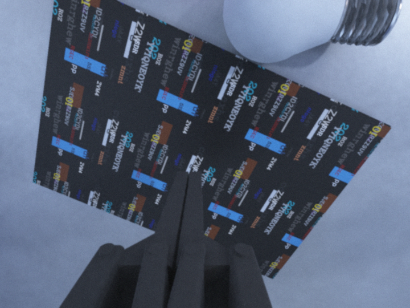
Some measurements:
I'm trying to tell which is farther from the camera, the bulb at pixel (305, 25) or the surface at (2, 131).
The surface at (2, 131)
Figure out whether the surface at (318, 302) or the book at pixel (190, 116) is nearer the camera.
The book at pixel (190, 116)
Depth of the surface at (92, 193) from the viewer?
19.0 cm
Can you tell how far the surface at (6, 293) is from the camera?
27.7 cm
Give me the depth of the surface at (345, 298).
22.3 cm
Find the depth of the surface at (314, 213).
17.5 cm
If I drew a straight line from the bulb at pixel (305, 25) to the book at pixel (190, 116), how long would it be?
8.5 cm
